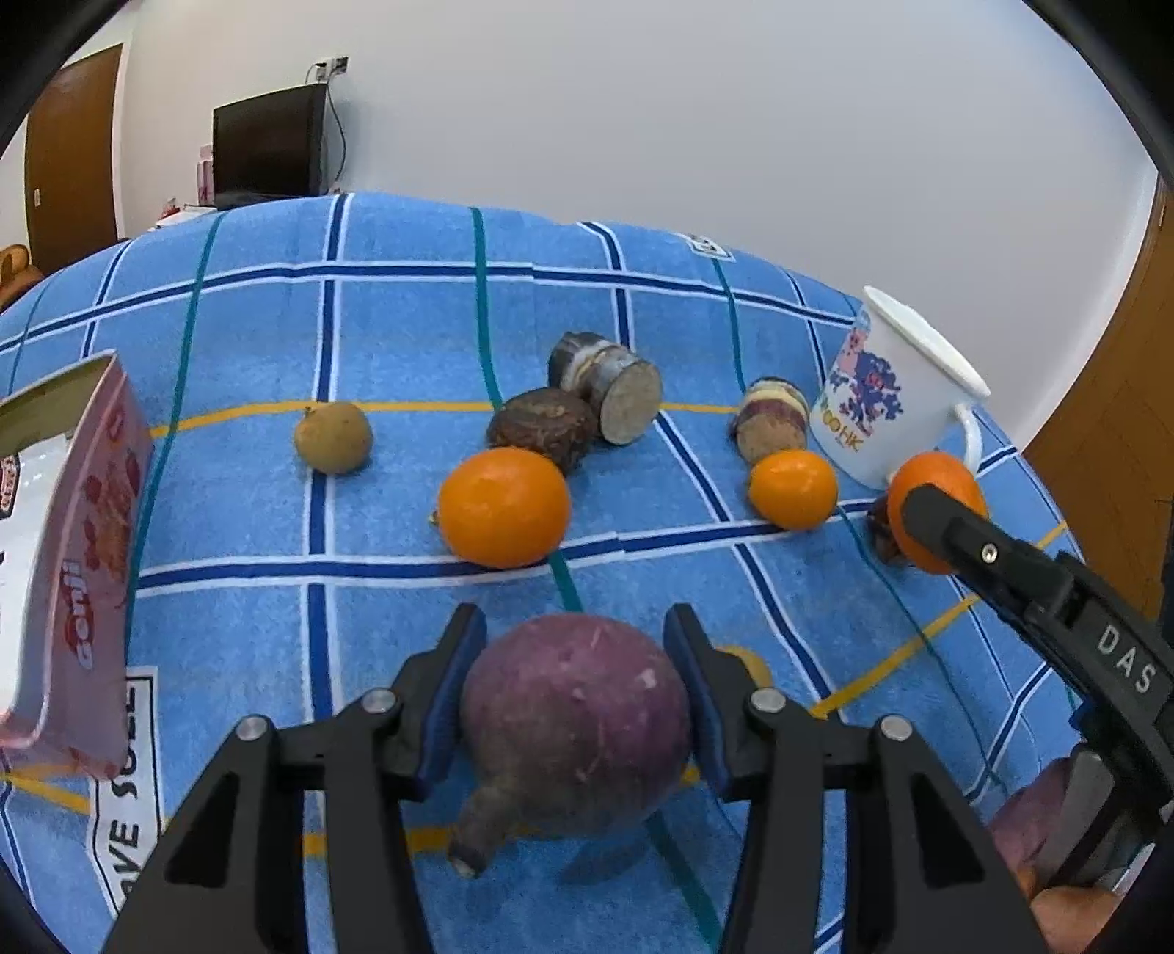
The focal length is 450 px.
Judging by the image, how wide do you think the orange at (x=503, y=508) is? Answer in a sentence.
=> I'd estimate 4.0 cm.
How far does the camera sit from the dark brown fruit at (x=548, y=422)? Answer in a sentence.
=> It's 15.5 cm away.
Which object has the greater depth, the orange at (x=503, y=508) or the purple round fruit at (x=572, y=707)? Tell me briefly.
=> The orange, I'd say.
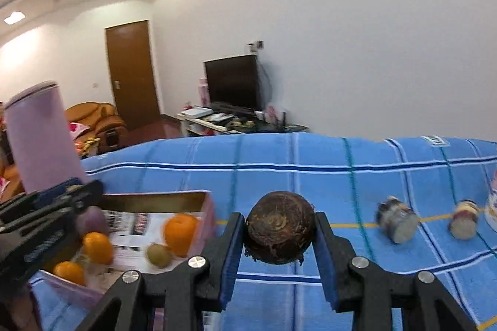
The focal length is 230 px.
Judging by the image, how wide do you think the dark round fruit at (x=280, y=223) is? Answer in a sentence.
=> I'd estimate 3.5 cm.
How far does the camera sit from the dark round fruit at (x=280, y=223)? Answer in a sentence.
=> It's 10.5 cm away.
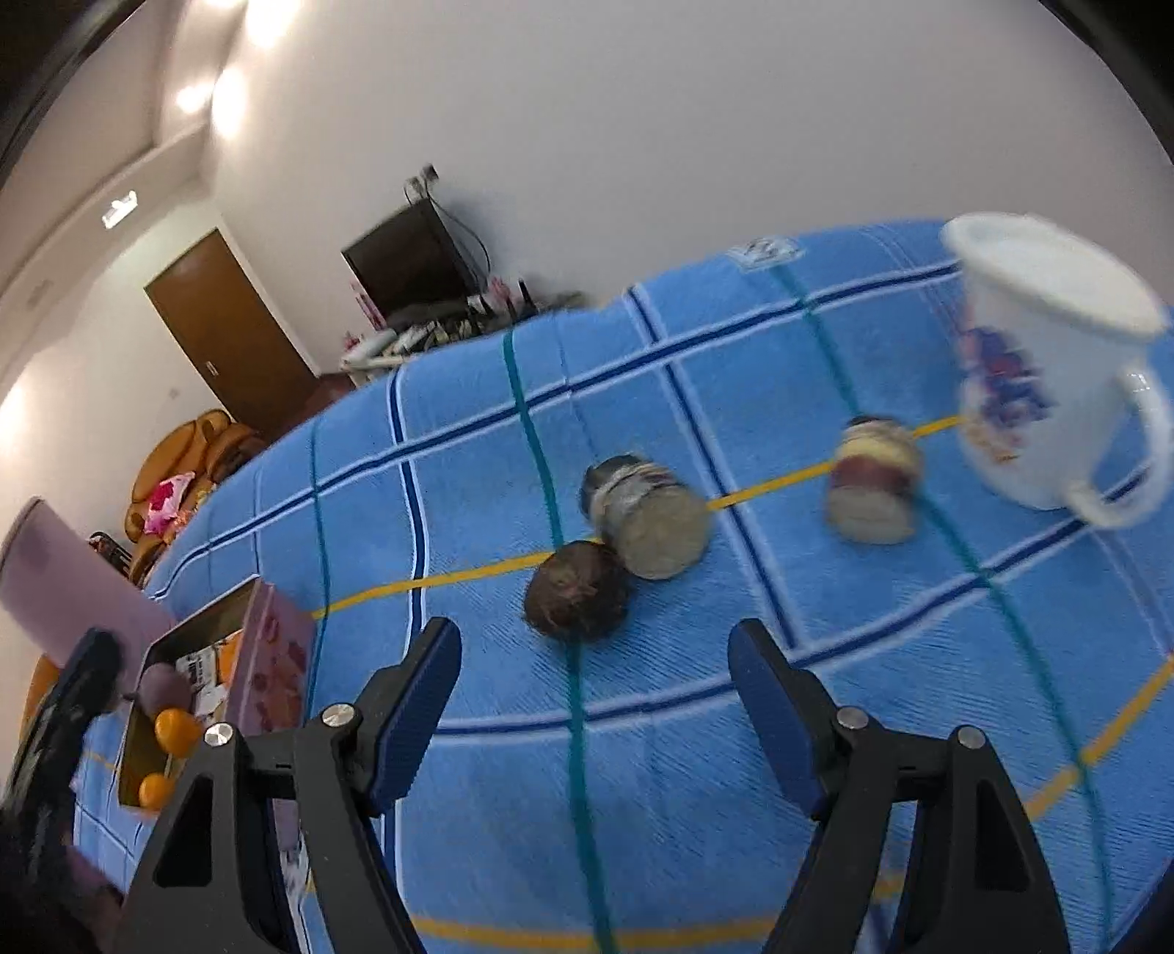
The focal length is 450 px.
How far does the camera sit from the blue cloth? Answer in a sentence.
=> It's 20.0 cm away.
